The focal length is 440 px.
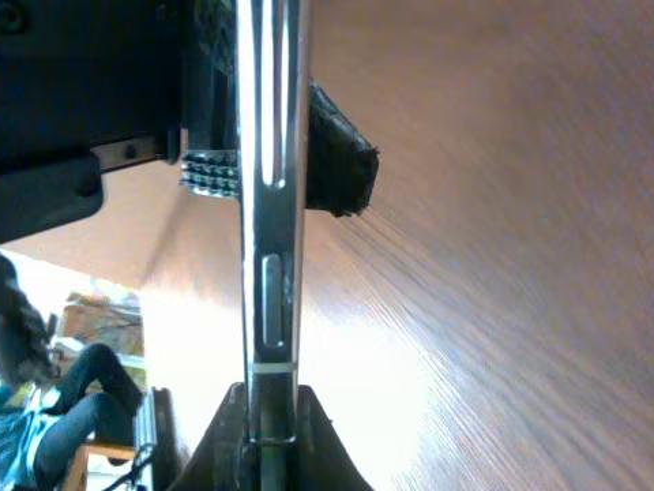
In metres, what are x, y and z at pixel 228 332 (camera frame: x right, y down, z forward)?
(-0.100, 0.087, 0.437)

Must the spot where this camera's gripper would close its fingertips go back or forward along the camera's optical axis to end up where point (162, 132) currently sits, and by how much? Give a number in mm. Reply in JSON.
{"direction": "forward", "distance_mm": 53}

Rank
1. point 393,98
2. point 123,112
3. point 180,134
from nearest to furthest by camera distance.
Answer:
point 123,112 < point 180,134 < point 393,98

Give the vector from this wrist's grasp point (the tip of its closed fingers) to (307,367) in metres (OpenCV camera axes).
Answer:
(-0.005, 0.051, 0.218)

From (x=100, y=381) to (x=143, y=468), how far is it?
1.319 metres

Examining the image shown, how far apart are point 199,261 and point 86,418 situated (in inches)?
48.54

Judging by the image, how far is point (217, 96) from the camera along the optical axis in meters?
0.135

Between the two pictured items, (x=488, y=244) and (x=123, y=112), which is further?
(x=488, y=244)

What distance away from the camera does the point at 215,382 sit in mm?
426

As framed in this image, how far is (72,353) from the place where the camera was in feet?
6.201

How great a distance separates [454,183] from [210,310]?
331 mm

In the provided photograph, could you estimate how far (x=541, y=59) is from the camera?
23.0cm

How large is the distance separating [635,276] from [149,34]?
0.186m

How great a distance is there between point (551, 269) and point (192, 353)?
0.408 m

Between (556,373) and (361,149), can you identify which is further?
(556,373)

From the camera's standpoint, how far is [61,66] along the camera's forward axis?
0.113 metres

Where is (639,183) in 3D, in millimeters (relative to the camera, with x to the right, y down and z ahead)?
(118, -24, 179)

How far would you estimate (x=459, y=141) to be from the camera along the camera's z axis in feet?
0.845

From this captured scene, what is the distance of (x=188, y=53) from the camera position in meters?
0.134

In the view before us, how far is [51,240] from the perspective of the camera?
70.8 cm

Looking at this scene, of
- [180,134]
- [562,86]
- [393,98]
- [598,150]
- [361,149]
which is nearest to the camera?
[361,149]

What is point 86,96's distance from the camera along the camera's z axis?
121 mm

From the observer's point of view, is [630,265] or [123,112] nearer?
[123,112]

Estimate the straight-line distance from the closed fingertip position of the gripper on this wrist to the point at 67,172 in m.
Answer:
0.093

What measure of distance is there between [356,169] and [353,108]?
0.266 metres

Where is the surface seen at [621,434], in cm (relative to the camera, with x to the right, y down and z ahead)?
(10.0, 6.4, 16.1)

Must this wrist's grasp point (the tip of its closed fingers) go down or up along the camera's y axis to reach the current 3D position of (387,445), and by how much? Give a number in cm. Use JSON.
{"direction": "down", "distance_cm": 7.1}
